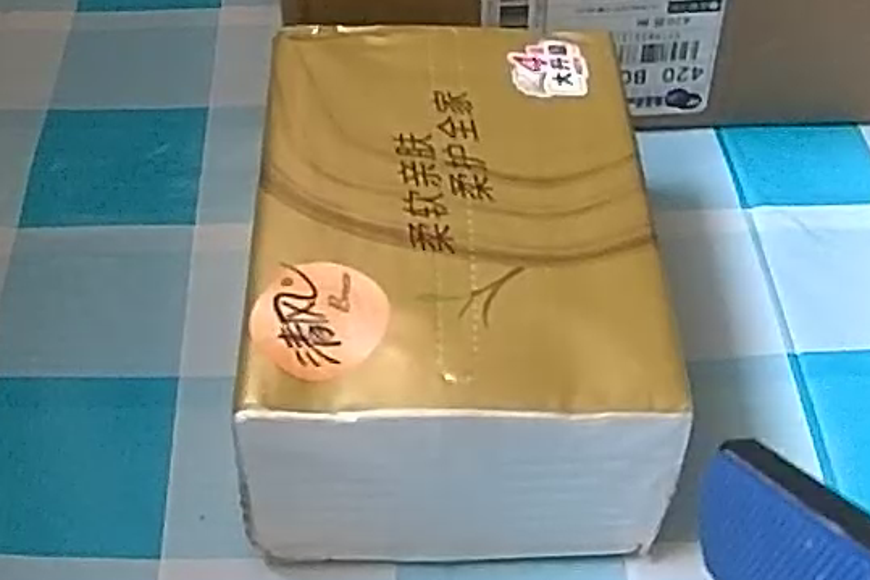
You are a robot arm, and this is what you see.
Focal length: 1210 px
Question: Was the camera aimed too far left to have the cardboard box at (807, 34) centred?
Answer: Yes.

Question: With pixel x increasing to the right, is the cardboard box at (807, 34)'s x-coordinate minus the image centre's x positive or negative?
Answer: Positive.

